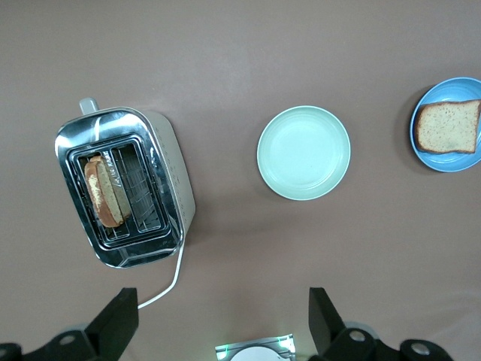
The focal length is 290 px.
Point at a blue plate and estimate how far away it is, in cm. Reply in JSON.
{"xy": [443, 162], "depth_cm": 64.1}
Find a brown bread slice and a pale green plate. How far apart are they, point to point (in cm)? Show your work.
Brown bread slice: pixel (449, 126), depth ≈ 61.0 cm
Pale green plate: pixel (303, 153), depth ≈ 62.5 cm
Gap in the image plane ≈ 31.3 cm
Depth gap = 62.5 − 61.0 = 1.5 cm
Distance = √(gap in the image plane² + depth gap²) = √(31.3² + 1.5²) = 31.3 cm
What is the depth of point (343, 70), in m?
0.60
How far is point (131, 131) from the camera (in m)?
0.43
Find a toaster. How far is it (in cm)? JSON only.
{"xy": [169, 172], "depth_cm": 45.7}
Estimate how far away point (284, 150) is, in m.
0.62
